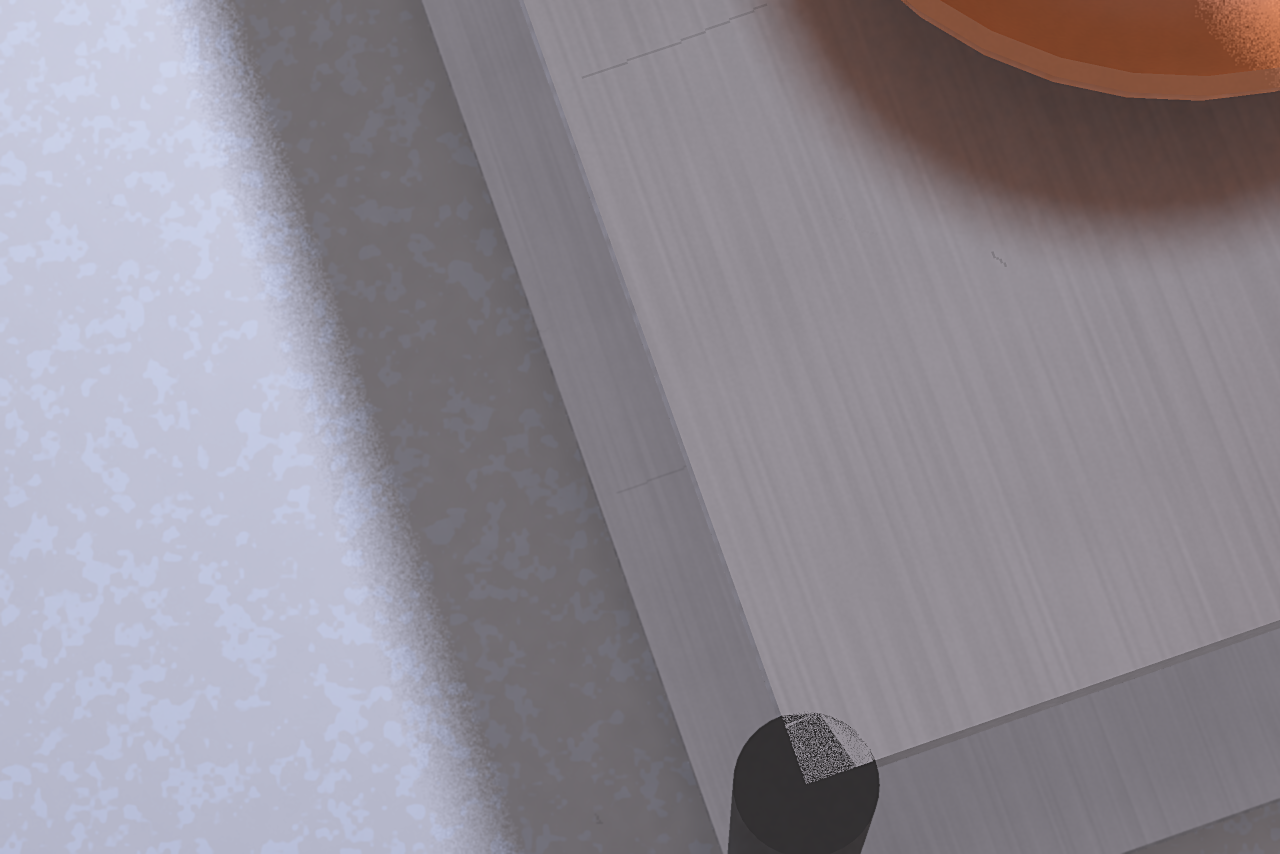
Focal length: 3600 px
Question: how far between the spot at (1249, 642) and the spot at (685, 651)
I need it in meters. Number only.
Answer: 0.127

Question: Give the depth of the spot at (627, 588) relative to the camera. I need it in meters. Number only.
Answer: 0.825

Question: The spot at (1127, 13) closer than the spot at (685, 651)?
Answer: Yes.

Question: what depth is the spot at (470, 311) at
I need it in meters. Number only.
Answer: 0.842

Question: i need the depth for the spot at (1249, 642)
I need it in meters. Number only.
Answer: 0.811

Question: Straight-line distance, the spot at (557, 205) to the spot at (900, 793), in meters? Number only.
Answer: 0.158

